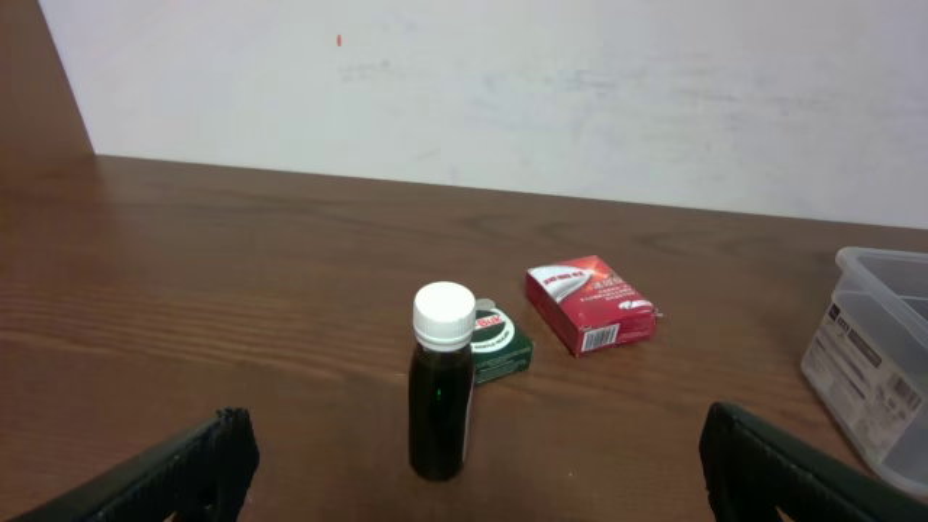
The photo shows the small dark bottle at pixel (442, 306), relative to the red box at pixel (598, 312), on the left.
Shifting the green packet at pixel (500, 342) onto where the small dark bottle at pixel (442, 306) is means going, along the camera's axes, 3.4 cm to the left, 3.5 cm up and 11.0 cm back.
toward the red box at pixel (598, 312), the camera-relative depth direction for the small dark bottle at pixel (442, 306): farther
